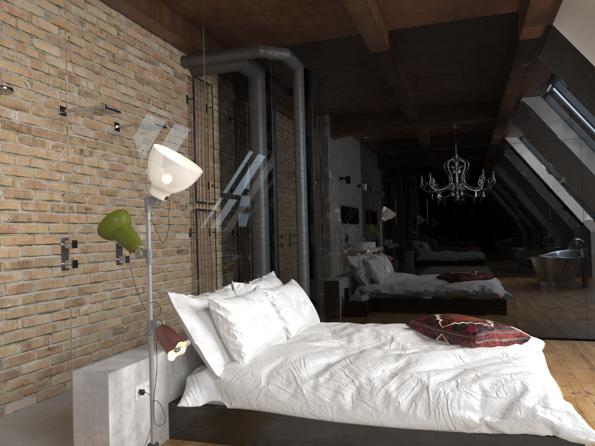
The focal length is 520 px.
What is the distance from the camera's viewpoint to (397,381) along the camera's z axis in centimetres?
260

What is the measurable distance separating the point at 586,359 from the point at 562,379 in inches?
29.3

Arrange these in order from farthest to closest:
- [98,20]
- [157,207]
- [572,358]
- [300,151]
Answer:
1. [300,151]
2. [572,358]
3. [157,207]
4. [98,20]

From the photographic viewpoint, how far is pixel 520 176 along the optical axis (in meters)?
5.30

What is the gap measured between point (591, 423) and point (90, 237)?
2956 mm

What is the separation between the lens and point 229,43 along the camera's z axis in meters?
4.30

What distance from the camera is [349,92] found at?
5870 millimetres

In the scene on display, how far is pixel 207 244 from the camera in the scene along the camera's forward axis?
3818 mm

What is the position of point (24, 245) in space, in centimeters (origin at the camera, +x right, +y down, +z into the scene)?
(-188, 16, 354)

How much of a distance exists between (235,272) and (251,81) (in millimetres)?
1774

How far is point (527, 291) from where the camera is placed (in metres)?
5.27

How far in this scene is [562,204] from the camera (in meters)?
5.18

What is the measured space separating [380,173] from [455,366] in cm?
322

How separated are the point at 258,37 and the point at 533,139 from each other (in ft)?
9.70

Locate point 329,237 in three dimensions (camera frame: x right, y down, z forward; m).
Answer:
(0.37, 0.17, 5.92)

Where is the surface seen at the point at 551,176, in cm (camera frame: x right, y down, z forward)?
(257, -47, 521)

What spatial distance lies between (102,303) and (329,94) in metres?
4.00

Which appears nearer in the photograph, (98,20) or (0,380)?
(98,20)

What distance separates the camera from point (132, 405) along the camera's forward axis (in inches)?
102

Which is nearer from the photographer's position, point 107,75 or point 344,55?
point 107,75

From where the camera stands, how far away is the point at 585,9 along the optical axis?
4428mm

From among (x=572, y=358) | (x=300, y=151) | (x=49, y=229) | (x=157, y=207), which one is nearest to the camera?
(x=157, y=207)

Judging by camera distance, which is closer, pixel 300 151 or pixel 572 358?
pixel 572 358
